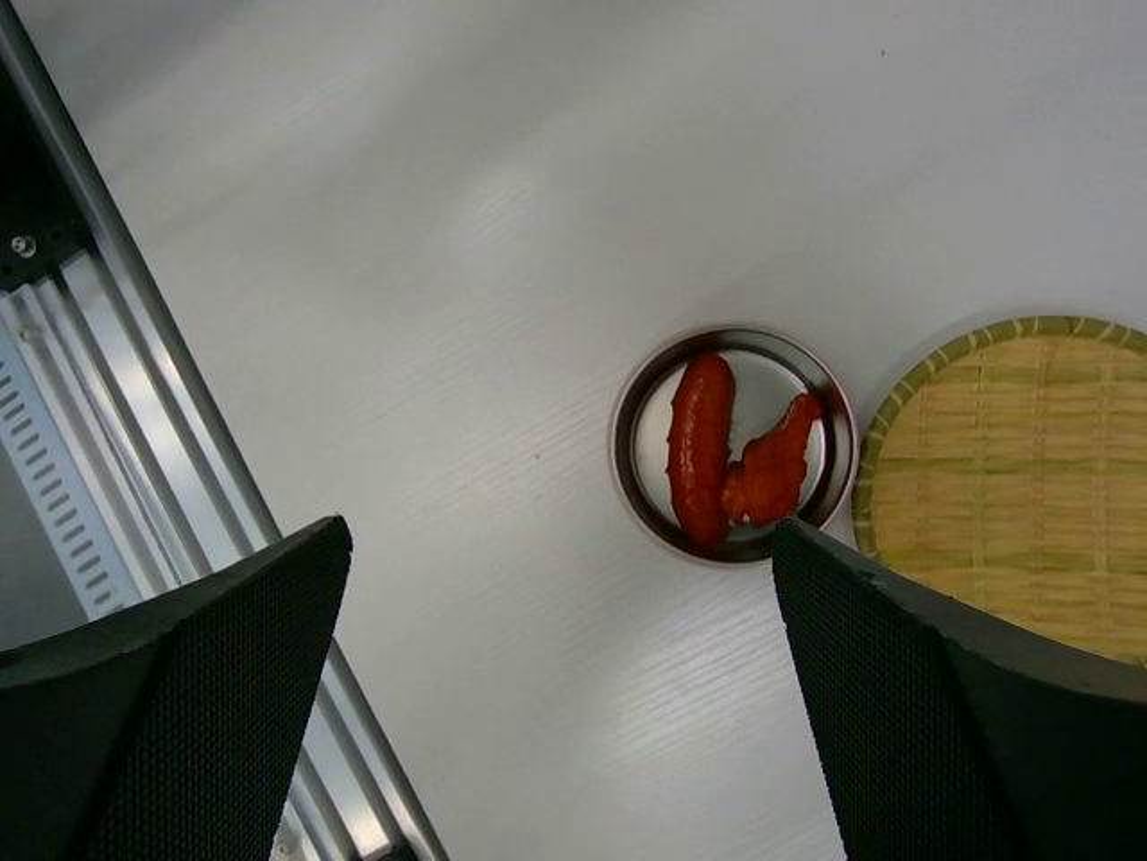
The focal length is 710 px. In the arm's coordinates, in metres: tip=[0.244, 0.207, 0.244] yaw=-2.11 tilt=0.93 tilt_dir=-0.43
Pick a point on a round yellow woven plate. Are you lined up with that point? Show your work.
Round yellow woven plate: at (1000, 494)
Where the gripper would land if it went straight down: (615, 499)
Gap right in the image ~ 0.186 m
Gap up in the image ~ 0.004 m
Image right, in the arm's axes = (cos(yaw), sin(yaw)) = (cos(-2.11), sin(-2.11)) = (-0.513, -0.858)
Image up, in the arm's axes = (-sin(yaw), cos(yaw)) = (0.858, -0.513)
Move = gap right * image right + gap up * image up = 0.186 * (-0.513, -0.858) + 0.004 * (0.858, -0.513) = (-0.092, -0.162) m
Target = tip + move = (0.244, 0.207) + (-0.092, -0.162) = (0.152, 0.045) m
Length of the move = sqrt((-0.092)**2 + (-0.162)**2) = 0.186 m
Lined up (within 0.02 m)? 0.186 >= 0.02, so no
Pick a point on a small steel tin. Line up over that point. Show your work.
Small steel tin: at (775, 368)
Where the gripper would land if it went straight down: (615, 499)
Gap right in the image ~ 0.078 m
Gap up in the image ~ 0.066 m
Image right, in the arm's axes = (cos(yaw), sin(yaw)) = (cos(-2.11), sin(-2.11)) = (-0.513, -0.858)
Image up, in the arm's axes = (-sin(yaw), cos(yaw)) = (0.858, -0.513)
Move = gap right * image right + gap up * image up = 0.078 * (-0.513, -0.858) + 0.066 * (0.858, -0.513) = (0.017, -0.101) m
Target = tip + move = (0.244, 0.207) + (0.017, -0.101) = (0.261, 0.106) m
Length of the move = sqrt(0.017**2 + (-0.101)**2) = 0.102 m
Already lined up (within 0.02 m)? 0.102 >= 0.02, so no
